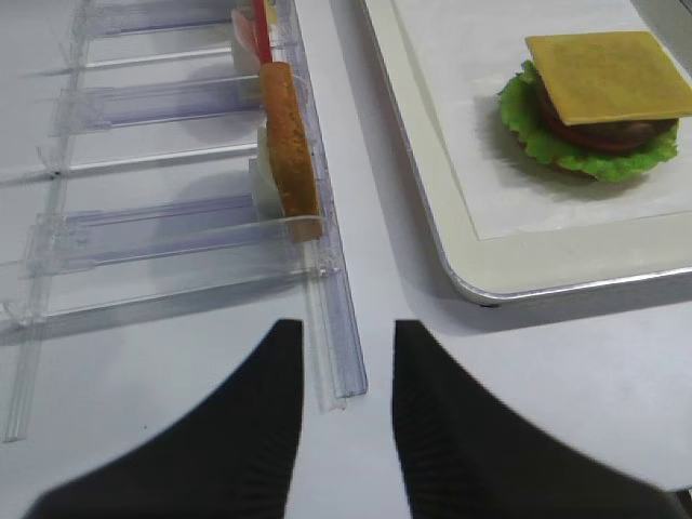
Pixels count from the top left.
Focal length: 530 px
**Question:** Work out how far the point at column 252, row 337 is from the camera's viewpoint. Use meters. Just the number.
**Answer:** 0.295

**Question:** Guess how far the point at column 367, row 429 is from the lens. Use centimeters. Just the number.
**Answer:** 26.7

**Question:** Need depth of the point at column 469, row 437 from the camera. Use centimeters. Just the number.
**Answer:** 7.1

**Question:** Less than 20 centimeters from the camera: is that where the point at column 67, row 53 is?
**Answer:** No

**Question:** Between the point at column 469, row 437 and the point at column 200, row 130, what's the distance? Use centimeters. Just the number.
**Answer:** 35.1

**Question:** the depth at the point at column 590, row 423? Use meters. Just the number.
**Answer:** 0.269

